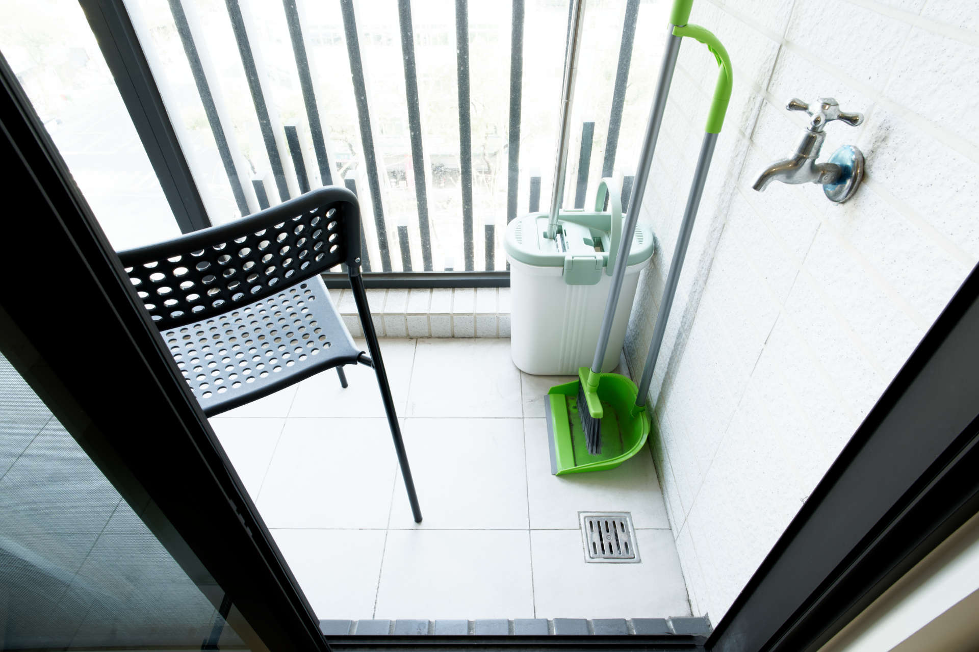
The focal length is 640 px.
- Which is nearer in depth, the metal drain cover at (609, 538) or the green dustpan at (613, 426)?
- The metal drain cover
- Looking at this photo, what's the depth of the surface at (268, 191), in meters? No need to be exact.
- About 1.44 meters
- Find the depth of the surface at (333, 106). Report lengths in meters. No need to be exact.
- About 1.33 meters
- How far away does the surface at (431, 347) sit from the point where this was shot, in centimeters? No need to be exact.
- About 156 centimeters
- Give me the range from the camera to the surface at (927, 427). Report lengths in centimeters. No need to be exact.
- About 57 centimeters
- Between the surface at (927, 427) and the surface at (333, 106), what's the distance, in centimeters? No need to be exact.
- About 118 centimeters
